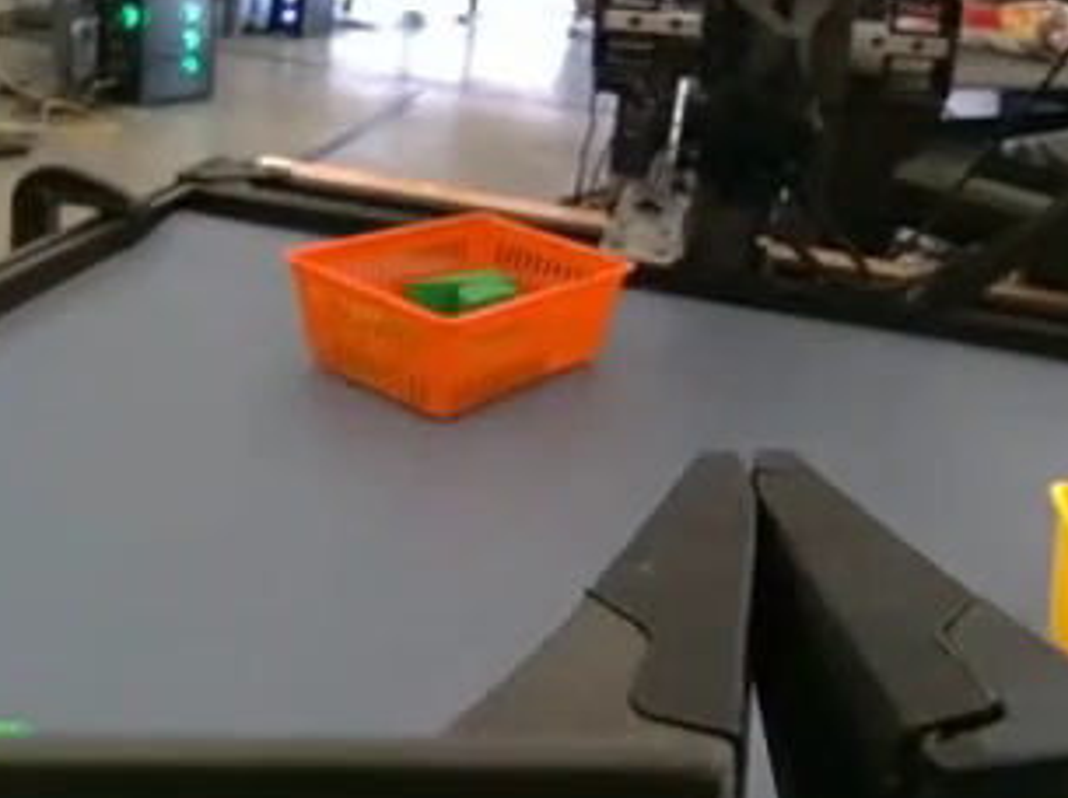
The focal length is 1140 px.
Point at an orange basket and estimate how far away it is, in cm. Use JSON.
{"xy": [442, 362], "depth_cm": 51.7}
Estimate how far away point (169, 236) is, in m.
0.727
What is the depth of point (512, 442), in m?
0.526
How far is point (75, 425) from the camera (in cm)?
48.3
